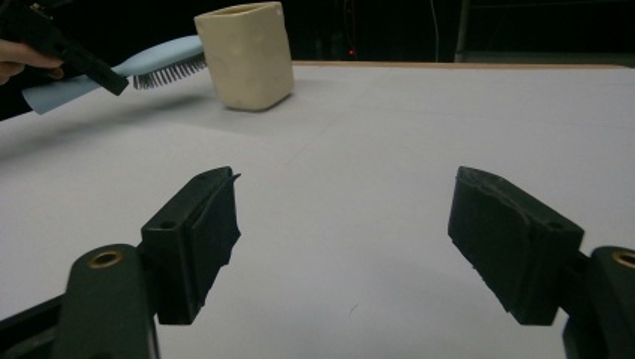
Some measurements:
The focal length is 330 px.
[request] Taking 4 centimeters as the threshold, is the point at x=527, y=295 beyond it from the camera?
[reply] Yes
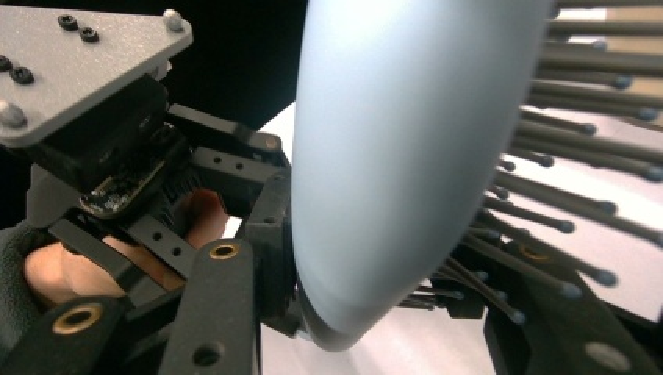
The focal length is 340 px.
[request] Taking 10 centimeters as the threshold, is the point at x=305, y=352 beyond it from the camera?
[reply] Yes
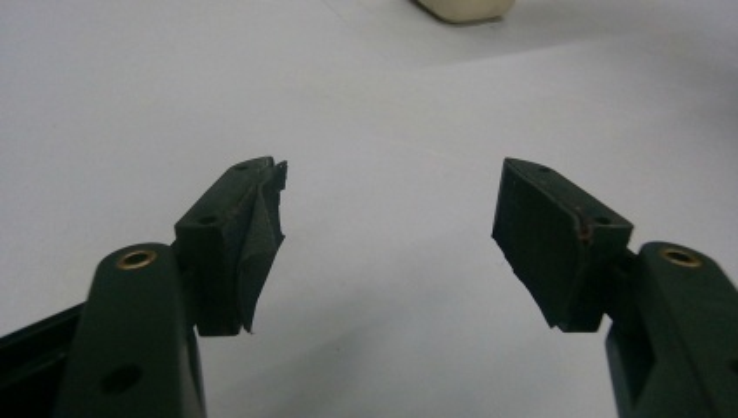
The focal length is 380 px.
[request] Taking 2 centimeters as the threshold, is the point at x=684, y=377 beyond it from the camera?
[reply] Yes
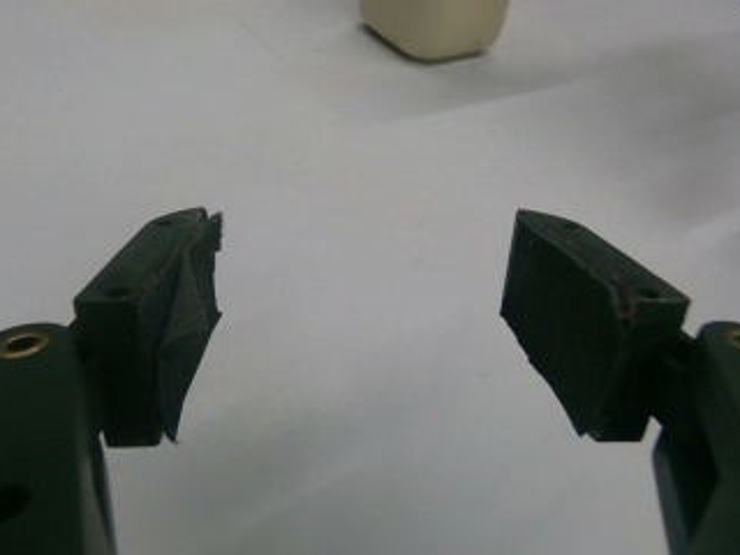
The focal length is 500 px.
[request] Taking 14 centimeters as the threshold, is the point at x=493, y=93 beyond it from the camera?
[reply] Yes
